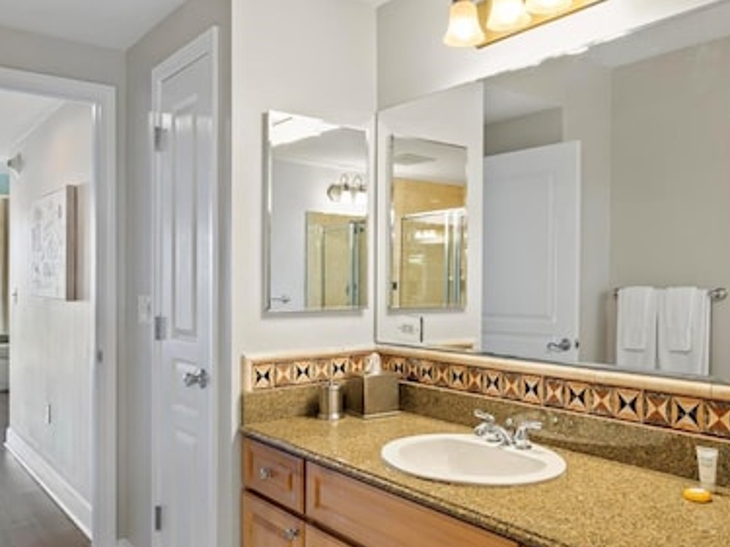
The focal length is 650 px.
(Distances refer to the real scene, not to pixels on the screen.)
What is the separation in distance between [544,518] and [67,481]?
3.38 metres

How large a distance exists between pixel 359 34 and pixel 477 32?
64 centimetres

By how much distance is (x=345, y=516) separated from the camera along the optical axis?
174 centimetres

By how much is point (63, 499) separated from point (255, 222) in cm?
257

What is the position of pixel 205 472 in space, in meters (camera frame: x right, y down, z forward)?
(-0.56, 0.71, 2.37)

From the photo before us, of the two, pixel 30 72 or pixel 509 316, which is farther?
pixel 30 72

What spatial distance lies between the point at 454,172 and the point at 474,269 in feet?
1.17

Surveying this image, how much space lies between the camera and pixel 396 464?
1.67 metres

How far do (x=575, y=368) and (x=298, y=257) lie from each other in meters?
1.04

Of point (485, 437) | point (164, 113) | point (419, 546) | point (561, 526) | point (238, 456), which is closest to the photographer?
point (561, 526)

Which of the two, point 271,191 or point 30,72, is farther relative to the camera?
point 30,72

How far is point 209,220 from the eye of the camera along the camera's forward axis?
2.33 m

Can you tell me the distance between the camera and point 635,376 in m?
1.66

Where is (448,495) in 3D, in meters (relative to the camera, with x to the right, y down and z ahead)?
(0.19, 0.50, 1.46)

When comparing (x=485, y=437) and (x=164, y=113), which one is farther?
(x=164, y=113)

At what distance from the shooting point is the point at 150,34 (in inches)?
110

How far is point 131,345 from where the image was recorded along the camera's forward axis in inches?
119

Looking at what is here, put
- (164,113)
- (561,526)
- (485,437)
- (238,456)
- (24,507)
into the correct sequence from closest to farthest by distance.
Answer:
(561,526) → (485,437) → (238,456) → (164,113) → (24,507)

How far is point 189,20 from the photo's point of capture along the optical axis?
2.49 meters

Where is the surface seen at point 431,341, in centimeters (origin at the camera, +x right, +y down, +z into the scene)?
(24, 25, 234)

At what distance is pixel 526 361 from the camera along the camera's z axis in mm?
1972

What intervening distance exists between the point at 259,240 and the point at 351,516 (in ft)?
3.24

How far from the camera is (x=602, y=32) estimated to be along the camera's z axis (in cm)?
173
